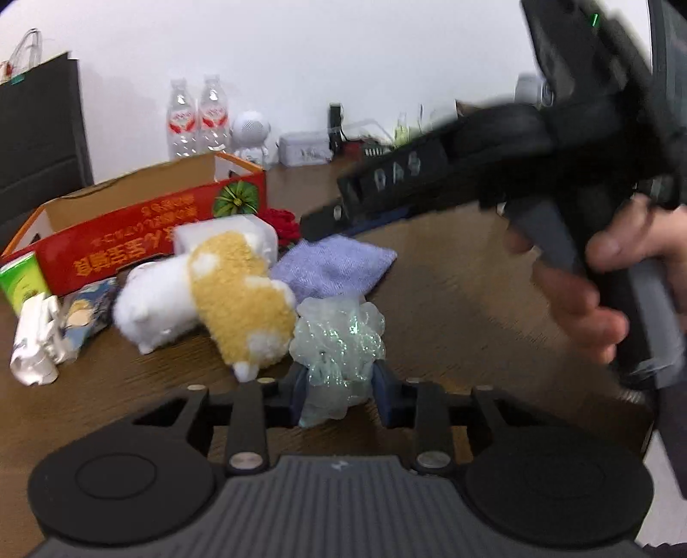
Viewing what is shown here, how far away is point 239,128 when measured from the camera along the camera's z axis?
0.567 meters

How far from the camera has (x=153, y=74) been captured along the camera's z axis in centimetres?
44.4

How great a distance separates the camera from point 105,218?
0.244 meters

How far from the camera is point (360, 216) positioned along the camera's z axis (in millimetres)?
129

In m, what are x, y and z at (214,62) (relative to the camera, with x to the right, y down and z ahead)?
(-0.267, -0.467, 0.499)

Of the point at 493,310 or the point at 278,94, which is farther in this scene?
the point at 278,94

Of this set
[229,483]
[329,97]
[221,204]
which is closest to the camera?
[229,483]

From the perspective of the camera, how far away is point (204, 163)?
468 millimetres

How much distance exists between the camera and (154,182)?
17.00 inches

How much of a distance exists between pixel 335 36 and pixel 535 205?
758 mm

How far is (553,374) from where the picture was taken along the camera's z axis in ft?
0.545

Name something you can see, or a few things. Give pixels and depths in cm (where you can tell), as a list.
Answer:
- bath pouf (338, 338): 13.7 cm
- plush toy (223, 292)

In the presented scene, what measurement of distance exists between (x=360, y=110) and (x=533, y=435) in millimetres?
838

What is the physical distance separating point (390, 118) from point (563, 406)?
2.752 feet

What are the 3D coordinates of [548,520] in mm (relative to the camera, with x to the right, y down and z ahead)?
(35, 39, 35)

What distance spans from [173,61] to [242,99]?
183 millimetres

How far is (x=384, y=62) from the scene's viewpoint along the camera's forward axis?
2.258 feet

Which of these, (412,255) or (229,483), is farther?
(412,255)
